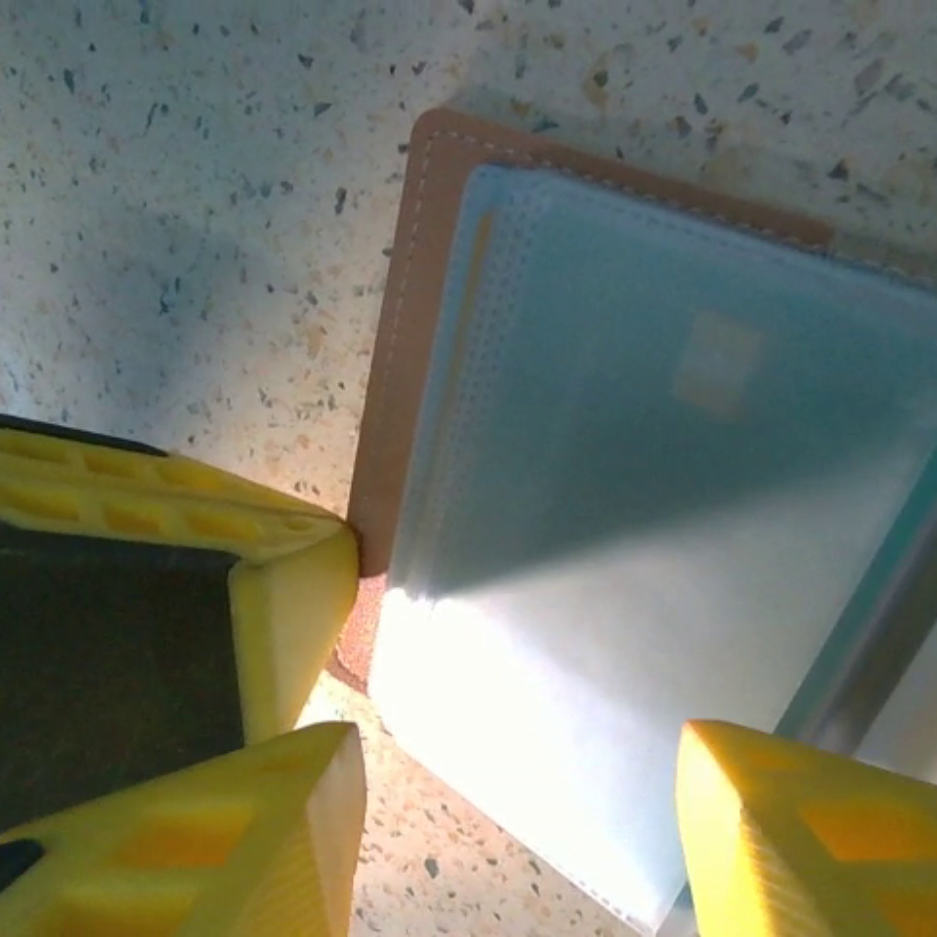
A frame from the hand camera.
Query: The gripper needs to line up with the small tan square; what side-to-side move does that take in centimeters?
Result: Estimate: 2.2 centimetres to the right.
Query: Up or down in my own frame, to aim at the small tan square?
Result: I'd say up.
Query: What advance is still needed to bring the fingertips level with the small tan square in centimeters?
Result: About 1.4 centimetres, forward only.
